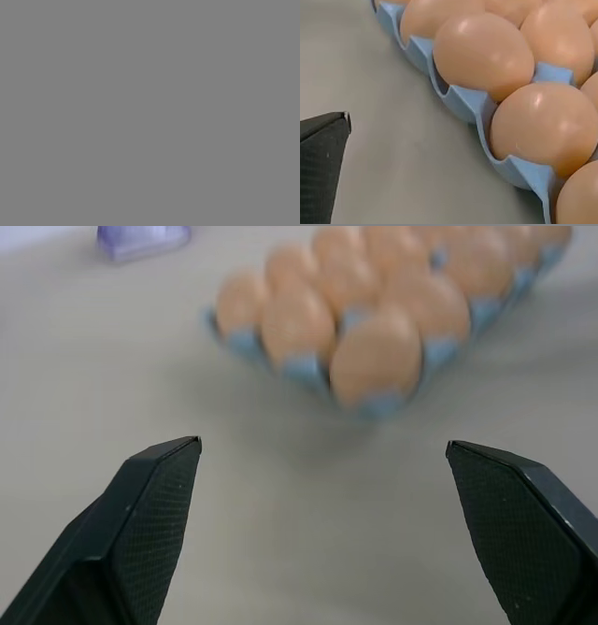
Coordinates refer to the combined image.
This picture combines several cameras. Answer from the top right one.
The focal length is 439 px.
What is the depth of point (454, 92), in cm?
20.5
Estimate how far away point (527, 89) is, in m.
0.189
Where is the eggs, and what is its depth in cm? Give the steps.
Pixel: (546, 128)
Opposite edges: (496, 109), (597, 142)
Size in pixels = sqrt((597 - 496)^2 + (142 - 109)^2) = 106 px
Real size ≈ 4.4 cm
Distance = focal length * real size / size in pixels = 439 * 4.4 / 106 = 18.2 cm
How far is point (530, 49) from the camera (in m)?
0.220
